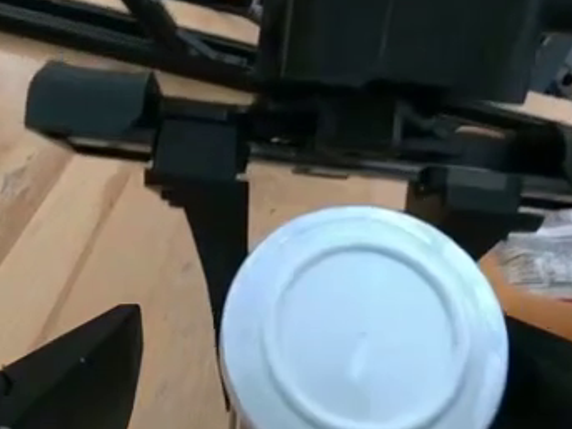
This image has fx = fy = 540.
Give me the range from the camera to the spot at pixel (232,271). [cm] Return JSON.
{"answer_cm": 16.0}
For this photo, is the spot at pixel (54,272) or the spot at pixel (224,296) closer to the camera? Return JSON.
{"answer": "spot at pixel (224,296)"}
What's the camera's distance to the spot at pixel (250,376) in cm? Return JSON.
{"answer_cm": 7.5}
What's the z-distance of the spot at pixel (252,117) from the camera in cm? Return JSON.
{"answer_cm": 15.7}
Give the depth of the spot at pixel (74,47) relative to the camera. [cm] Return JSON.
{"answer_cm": 52.7}
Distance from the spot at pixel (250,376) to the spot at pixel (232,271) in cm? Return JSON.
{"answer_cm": 8.5}
